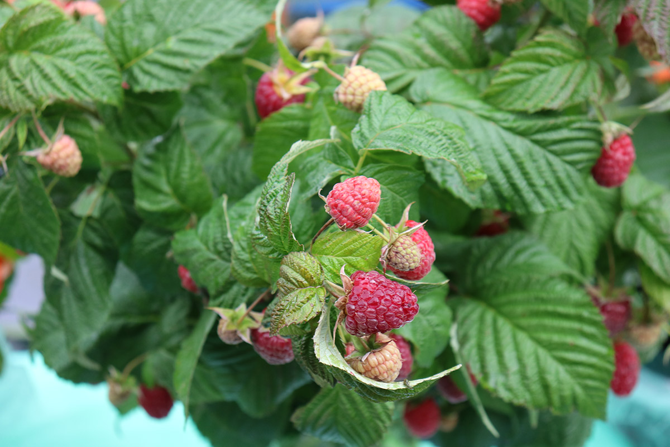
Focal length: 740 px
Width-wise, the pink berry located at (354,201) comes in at 1.5 cm.
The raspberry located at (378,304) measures 2.1 cm across.
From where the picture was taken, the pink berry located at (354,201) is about 22.4 cm away.
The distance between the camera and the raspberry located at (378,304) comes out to 21.3 cm.
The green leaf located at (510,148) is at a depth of 30.8 cm.
